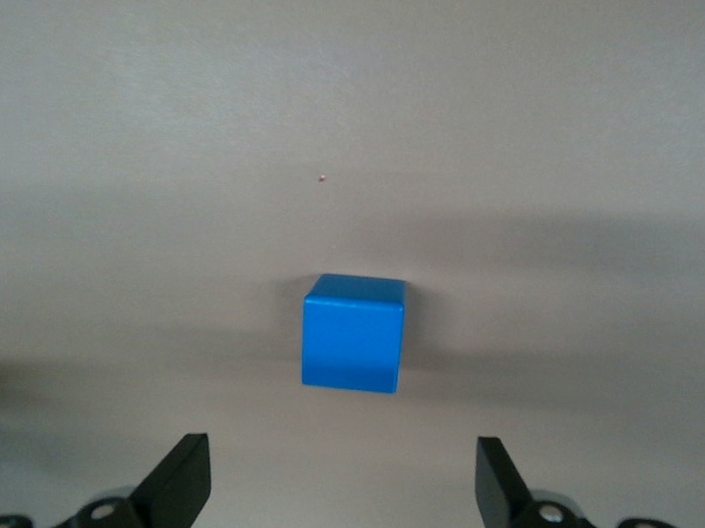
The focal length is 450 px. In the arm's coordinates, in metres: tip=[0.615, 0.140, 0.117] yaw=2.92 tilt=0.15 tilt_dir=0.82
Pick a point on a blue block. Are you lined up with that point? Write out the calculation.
Blue block: at (353, 333)
Spot straight below the gripper: (365, 366)
Error right in the image ~ -0.005 m
Error up in the image ~ 0.018 m
Image right, in the arm's axes = (cos(yaw), sin(yaw)) = (cos(2.92), sin(2.92)) = (-0.976, 0.220)
Image up, in the arm's axes = (-sin(yaw), cos(yaw)) = (-0.220, -0.976)
Move = error right * image right + error up * image up = -0.005 * (-0.976, 0.220) + 0.018 * (-0.220, -0.976) = (0.001, -0.019) m
Target = tip + move = (0.615, 0.140) + (0.001, -0.019) = (0.616, 0.121) m
Length of the move = sqrt(0.001**2 + (-0.019)**2) = 0.019 m
Lined up (within 0.02 m)? 0.019 < 0.02, so yes
